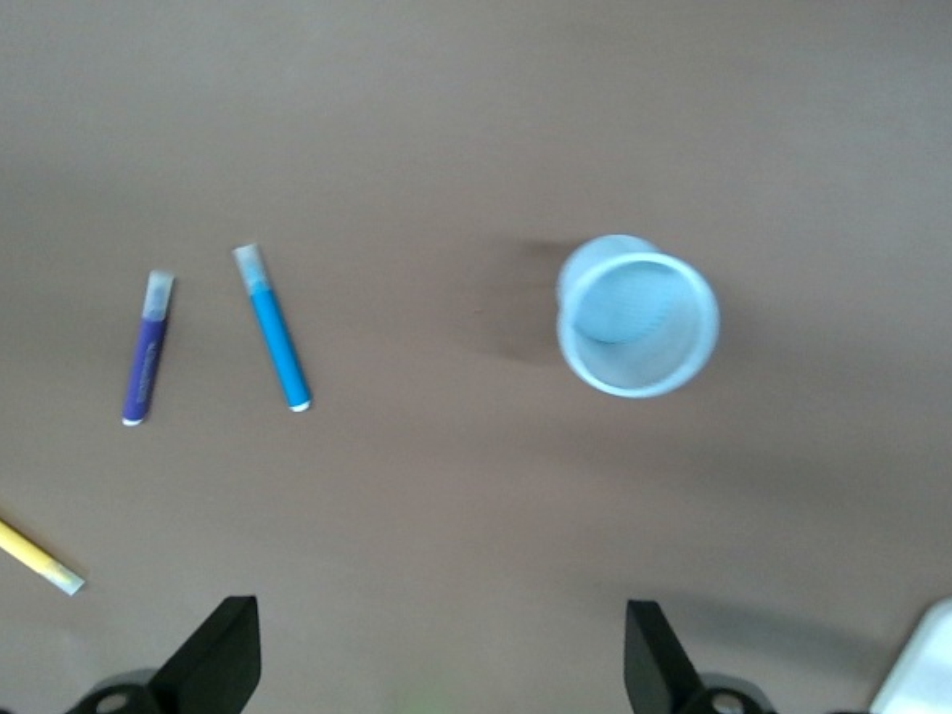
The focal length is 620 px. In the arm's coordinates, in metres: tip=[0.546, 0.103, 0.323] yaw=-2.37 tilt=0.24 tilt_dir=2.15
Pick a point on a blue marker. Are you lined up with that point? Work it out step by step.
Blue marker: at (250, 258)
Going straight down, the gripper lands at: (492, 319)
Gap right in the picture ≈ -0.179 m
Gap up in the picture ≈ 0.047 m
Picture right, in the arm's axes = (cos(yaw), sin(yaw)) = (cos(-2.37), sin(-2.37)) = (-0.717, -0.697)
Picture up, in the arm's axes = (-sin(yaw), cos(yaw)) = (0.697, -0.717)
Move = gap right * picture right + gap up * picture up = -0.179 * (-0.717, -0.697) + 0.047 * (0.697, -0.717) = (0.161, 0.091) m
New position = tip + move = (0.546, 0.103) + (0.161, 0.091) = (0.707, 0.194) m
Length of the move = sqrt(0.161^2 + 0.091^2) = 0.185 m
Lined up (within 0.02 m)? 0.185 >= 0.02, so no
